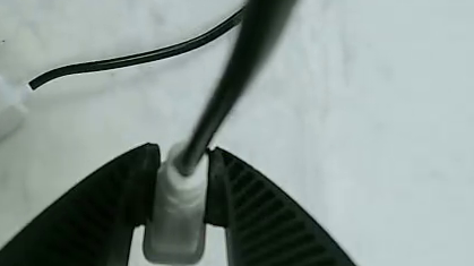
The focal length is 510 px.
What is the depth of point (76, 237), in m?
0.10
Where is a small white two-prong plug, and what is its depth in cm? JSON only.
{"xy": [175, 215], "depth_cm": 12.4}
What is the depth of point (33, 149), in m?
0.23
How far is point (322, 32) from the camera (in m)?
0.26
